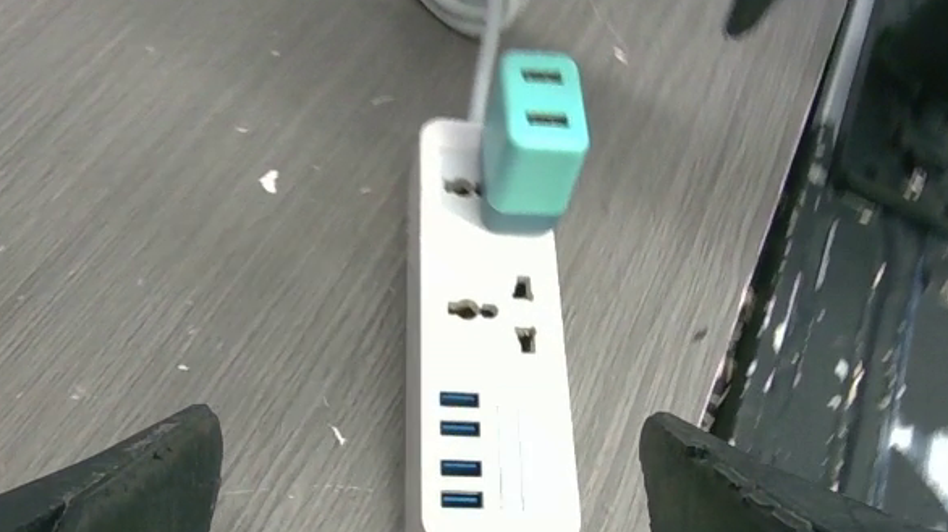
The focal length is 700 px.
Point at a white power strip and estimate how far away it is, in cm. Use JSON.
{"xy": [490, 508], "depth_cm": 20.5}
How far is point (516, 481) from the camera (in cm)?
21.0
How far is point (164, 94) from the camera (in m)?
0.28
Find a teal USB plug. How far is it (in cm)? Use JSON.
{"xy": [534, 144], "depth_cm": 20.5}
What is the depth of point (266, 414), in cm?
23.6
